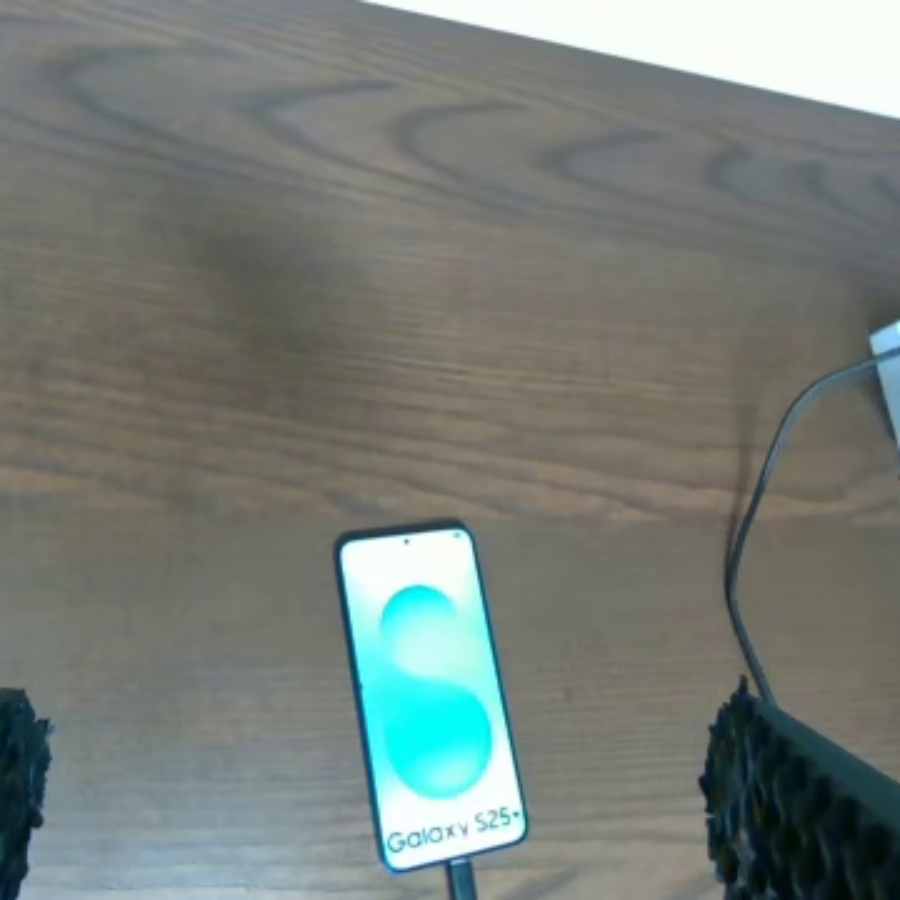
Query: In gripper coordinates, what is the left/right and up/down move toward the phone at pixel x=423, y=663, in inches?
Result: right: 0.8 and down: 7.9
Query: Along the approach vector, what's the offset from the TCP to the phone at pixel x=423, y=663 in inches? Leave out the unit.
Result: 9.6
